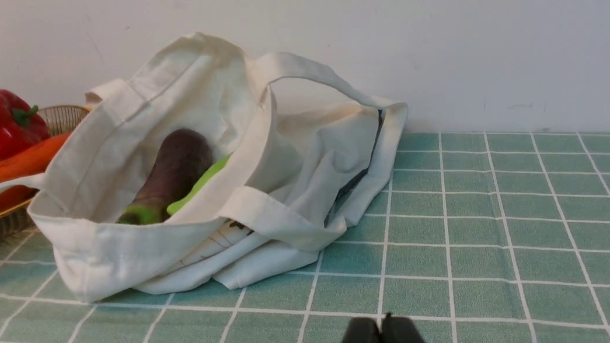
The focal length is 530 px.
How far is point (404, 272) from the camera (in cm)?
38.1
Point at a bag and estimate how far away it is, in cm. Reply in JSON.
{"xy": [124, 250], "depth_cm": 33.8}
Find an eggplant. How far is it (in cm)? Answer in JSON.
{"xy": [174, 166], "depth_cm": 42.4}
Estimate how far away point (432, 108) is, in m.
0.572
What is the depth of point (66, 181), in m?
0.388
